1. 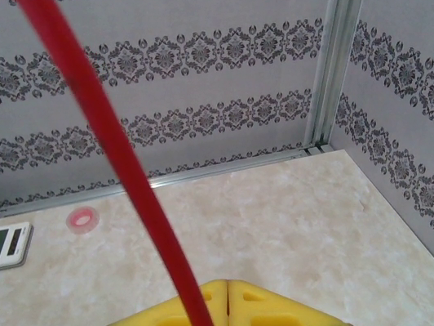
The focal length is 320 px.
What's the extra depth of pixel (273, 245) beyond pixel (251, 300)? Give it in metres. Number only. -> 0.407
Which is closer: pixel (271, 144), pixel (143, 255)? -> pixel (143, 255)
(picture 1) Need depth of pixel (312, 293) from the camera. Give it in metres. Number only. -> 0.425
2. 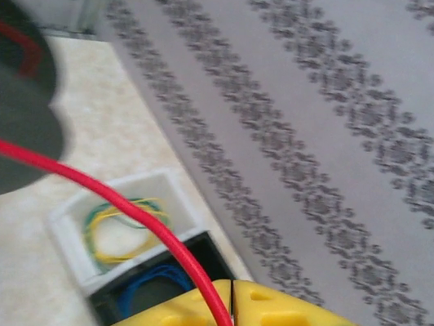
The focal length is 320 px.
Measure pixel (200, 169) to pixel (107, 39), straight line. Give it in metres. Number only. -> 0.387
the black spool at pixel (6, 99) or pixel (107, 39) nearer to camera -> black spool at pixel (6, 99)
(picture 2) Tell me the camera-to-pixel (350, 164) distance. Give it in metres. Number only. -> 0.433
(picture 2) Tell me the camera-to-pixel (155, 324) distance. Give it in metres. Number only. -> 0.067
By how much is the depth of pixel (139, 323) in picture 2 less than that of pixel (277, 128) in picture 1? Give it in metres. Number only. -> 0.619
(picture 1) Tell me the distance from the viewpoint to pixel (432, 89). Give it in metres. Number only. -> 0.413
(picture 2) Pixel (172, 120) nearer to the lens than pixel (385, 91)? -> no
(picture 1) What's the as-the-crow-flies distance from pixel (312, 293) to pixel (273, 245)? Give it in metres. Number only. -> 0.089
